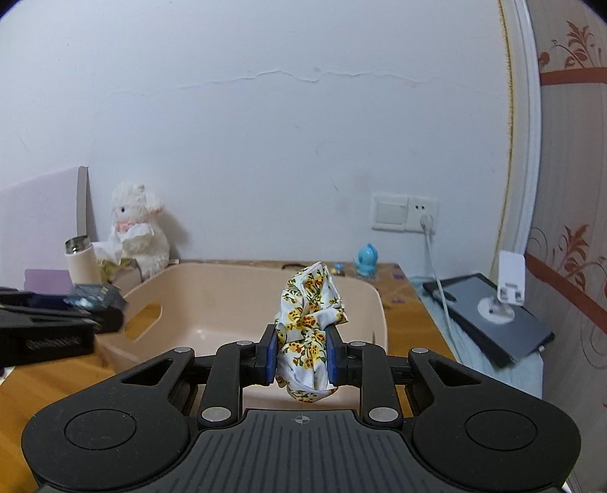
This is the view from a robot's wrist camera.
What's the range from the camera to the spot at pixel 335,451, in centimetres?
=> around 4.6 centimetres
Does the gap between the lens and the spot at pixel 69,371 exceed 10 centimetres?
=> yes
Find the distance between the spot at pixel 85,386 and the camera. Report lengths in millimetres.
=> around 294 millimetres
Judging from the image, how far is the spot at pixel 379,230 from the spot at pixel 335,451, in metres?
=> around 0.674 metres
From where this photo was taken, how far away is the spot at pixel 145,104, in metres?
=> around 0.551 metres
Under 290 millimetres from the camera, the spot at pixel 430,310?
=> no
